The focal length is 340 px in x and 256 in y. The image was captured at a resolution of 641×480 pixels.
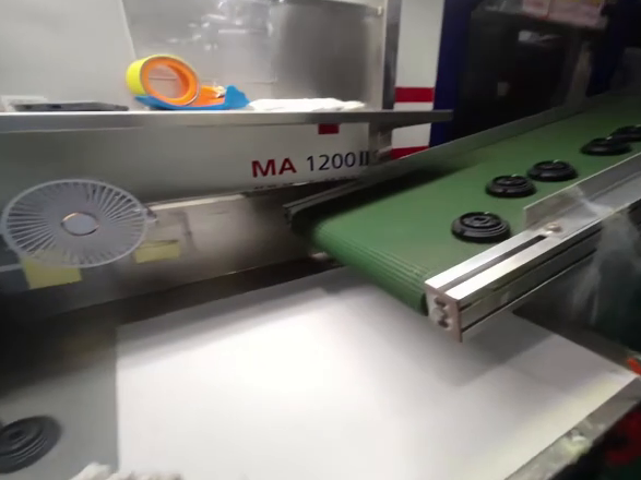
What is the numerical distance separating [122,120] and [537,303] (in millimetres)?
779

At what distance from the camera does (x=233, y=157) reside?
684mm

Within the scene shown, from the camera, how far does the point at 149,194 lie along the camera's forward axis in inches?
25.62

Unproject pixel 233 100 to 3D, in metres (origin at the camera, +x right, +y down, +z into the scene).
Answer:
(-0.132, -0.280, 0.492)

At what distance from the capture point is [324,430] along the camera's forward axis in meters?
0.386

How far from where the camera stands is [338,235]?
49.1cm

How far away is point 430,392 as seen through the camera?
1.418ft

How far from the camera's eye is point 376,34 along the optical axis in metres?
0.600

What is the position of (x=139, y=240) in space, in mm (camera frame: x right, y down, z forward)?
(-245, 1, 460)

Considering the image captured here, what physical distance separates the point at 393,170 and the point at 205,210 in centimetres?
37.7

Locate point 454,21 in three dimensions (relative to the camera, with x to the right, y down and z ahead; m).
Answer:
(0.322, -0.696, 0.765)

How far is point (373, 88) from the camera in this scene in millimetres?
655

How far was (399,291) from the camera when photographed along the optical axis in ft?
1.261

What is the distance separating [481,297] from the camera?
335 millimetres

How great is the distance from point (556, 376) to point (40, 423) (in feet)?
1.950

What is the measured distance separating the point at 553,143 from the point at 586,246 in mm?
410

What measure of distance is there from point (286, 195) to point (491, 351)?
56.2cm
